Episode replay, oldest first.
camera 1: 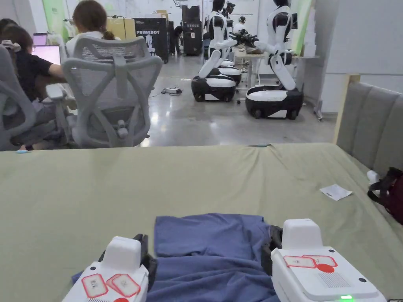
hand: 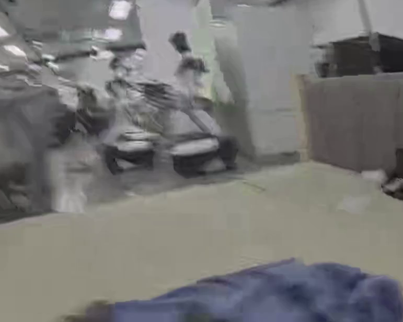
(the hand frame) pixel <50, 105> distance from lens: 106 cm
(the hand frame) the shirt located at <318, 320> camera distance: 35 cm
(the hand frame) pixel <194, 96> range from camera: 301 cm
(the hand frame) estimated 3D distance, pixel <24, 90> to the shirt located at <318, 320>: 110 cm
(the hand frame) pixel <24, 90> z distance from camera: 93 cm
